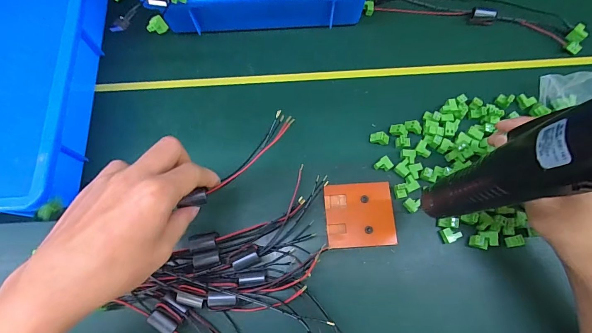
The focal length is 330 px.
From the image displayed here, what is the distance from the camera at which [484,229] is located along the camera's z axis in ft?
1.22

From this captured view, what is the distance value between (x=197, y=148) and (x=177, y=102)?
0.07 metres

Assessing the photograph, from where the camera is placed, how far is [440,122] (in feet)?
1.34

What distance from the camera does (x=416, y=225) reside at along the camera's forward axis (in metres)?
0.38

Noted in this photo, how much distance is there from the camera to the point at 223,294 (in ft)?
1.09

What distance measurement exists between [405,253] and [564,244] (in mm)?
142

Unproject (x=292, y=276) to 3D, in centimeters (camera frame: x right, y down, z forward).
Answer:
(-0.4, 11.6, 35.1)

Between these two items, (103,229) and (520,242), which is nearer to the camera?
(103,229)

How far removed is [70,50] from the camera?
366 millimetres

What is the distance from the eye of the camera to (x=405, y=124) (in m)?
0.41

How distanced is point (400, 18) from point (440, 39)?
0.07 metres

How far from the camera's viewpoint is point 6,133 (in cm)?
44.7

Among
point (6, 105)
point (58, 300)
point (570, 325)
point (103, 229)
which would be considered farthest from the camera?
point (6, 105)

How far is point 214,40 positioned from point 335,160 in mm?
242

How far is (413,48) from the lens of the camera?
48.9 cm

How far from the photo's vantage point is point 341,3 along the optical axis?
409 mm

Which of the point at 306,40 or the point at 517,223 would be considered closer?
the point at 517,223

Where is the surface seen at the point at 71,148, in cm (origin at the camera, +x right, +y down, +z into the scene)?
(-25.2, -2.0, 37.1)

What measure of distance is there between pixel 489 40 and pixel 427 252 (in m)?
0.32

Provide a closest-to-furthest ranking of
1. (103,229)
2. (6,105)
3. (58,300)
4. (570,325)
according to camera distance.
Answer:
1. (58,300)
2. (103,229)
3. (570,325)
4. (6,105)

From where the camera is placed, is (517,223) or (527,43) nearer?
(517,223)

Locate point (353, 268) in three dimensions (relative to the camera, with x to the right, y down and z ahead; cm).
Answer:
(6.4, 11.4, 36.8)

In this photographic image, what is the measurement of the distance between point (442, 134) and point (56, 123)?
42.8 centimetres
